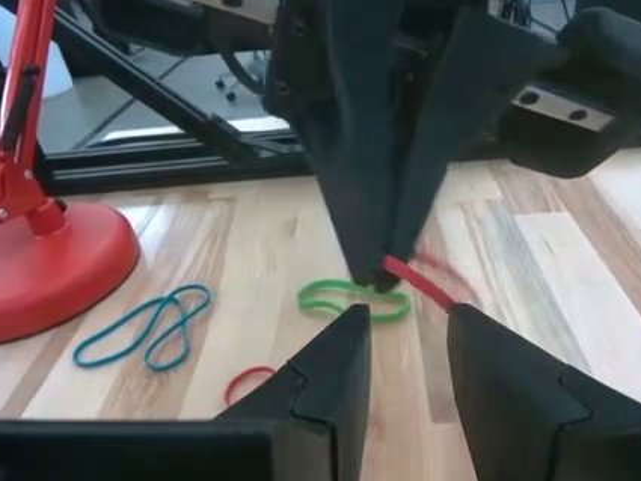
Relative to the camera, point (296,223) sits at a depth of 41.2 centimetres.
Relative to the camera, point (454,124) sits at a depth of 12.8 centimetres.
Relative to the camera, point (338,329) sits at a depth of 9.0 centimetres.
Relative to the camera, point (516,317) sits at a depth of 28.6 centimetres.
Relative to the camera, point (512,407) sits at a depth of 7.0 centimetres.
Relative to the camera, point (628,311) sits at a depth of 27.6 centimetres.
